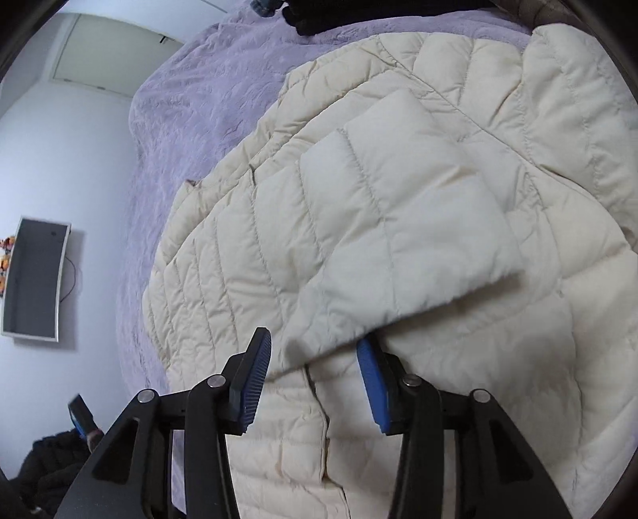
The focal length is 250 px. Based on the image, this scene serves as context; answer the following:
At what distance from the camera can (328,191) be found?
11.6 centimetres

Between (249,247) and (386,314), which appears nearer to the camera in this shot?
(386,314)

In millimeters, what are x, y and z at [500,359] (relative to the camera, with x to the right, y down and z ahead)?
(68, 32, 65)

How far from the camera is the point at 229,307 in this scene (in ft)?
0.544

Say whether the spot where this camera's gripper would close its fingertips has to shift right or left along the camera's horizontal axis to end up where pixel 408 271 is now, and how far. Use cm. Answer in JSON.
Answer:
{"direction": "right", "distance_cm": 3.4}

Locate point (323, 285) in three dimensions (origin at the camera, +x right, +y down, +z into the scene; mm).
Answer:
(4, 7, 114)

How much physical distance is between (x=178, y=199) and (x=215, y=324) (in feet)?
0.499

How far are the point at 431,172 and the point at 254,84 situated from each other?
290 millimetres

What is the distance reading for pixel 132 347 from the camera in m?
0.434

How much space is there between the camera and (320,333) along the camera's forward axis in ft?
0.364

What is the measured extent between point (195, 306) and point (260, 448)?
132 mm

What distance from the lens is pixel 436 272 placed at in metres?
0.079

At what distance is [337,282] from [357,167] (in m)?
0.054

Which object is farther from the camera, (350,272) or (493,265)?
(350,272)

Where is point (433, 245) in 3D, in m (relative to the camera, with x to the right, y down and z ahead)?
(0.044, -0.009, 0.082)

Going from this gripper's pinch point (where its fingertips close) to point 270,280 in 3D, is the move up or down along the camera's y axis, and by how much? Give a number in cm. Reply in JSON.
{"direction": "up", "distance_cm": 3.1}

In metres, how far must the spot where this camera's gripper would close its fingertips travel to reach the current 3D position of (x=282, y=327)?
0.020

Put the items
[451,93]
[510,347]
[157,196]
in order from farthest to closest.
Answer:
[157,196]
[451,93]
[510,347]

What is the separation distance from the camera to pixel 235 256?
167 millimetres

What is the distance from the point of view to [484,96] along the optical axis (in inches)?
2.95

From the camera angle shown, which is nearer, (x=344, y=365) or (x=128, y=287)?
(x=344, y=365)

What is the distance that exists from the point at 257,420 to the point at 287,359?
56mm

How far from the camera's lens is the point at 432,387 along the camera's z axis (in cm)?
6.7

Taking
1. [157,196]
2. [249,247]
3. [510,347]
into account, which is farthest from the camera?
[157,196]

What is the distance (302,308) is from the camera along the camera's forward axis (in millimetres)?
125

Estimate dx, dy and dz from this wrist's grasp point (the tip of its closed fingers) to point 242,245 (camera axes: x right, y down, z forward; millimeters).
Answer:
(-50, -54, 33)

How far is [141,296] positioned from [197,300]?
318 millimetres
